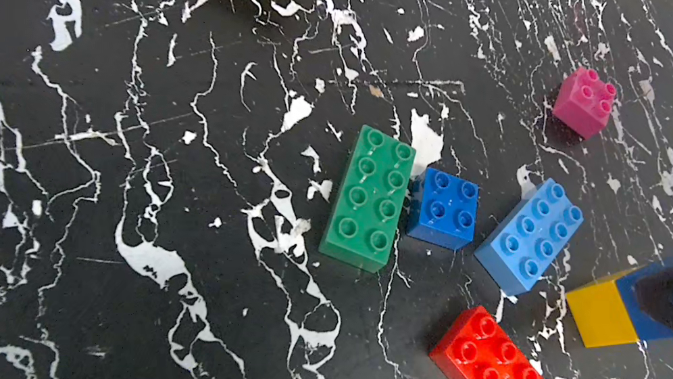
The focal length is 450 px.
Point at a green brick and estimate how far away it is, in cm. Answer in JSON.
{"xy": [368, 199], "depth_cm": 22.2}
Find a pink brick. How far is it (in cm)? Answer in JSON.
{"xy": [584, 103], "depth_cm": 29.8}
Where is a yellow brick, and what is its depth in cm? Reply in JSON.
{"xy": [598, 308], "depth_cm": 25.6}
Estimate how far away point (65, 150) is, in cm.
19.7
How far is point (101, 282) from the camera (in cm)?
18.8
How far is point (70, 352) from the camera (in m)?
0.177
